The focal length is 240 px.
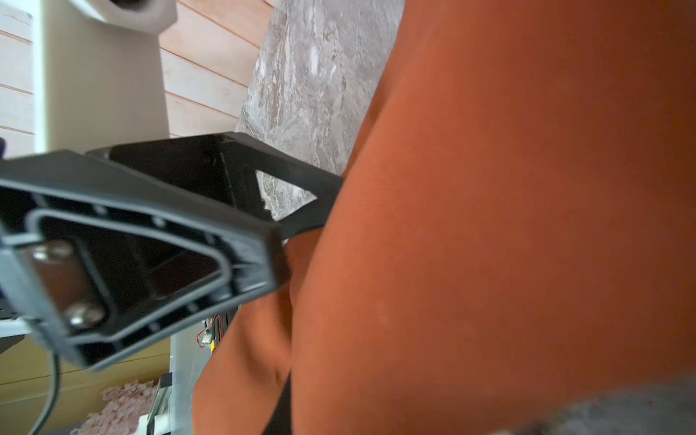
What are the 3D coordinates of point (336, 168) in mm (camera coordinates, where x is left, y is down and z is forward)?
(0, -34, 186)

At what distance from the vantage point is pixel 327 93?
20.6cm

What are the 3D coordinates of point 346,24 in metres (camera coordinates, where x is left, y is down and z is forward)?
(-0.008, -0.141, 0.193)

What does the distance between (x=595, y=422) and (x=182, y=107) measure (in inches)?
22.45

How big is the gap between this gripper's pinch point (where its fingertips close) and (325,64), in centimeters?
21.0

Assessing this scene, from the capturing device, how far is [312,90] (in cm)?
22.7

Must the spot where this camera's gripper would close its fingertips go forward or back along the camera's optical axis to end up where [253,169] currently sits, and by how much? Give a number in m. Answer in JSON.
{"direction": "forward", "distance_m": 0.024}

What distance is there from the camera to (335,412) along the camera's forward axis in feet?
0.200

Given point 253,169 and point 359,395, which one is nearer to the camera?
point 359,395

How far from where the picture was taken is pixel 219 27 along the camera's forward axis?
1.260 feet

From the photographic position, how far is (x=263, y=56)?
0.349m

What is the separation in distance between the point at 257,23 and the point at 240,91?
108 millimetres

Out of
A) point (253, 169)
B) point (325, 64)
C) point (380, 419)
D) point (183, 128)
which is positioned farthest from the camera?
point (183, 128)

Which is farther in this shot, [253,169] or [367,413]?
[253,169]

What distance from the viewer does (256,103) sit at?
1.162ft

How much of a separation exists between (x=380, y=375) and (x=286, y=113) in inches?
10.17

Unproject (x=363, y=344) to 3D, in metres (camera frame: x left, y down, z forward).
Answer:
(-0.007, 0.032, 0.064)

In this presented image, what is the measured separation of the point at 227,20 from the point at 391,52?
14.35 inches

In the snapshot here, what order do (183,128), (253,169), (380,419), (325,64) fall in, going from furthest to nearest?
(183,128) → (325,64) → (253,169) → (380,419)

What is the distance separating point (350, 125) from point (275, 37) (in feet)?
0.750

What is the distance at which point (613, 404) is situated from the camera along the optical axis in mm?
68

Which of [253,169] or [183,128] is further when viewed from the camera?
[183,128]

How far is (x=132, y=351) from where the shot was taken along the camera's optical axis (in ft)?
0.211

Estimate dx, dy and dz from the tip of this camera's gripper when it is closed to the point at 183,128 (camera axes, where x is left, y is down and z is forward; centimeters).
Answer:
(29.6, -20.7, 37.4)

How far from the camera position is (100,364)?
0.218 ft

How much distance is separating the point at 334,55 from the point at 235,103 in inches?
13.16
